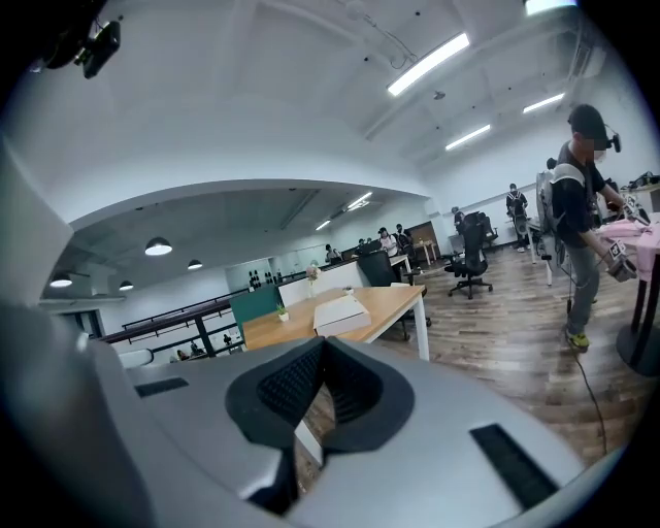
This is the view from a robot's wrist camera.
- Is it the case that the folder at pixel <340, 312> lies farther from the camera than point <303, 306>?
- no
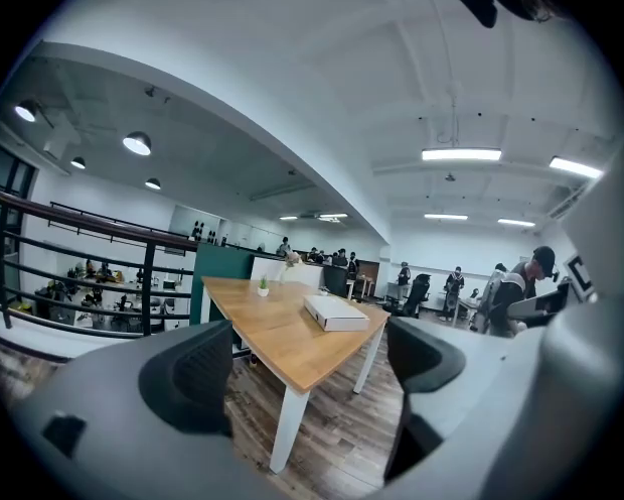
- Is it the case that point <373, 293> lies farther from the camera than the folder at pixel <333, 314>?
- yes
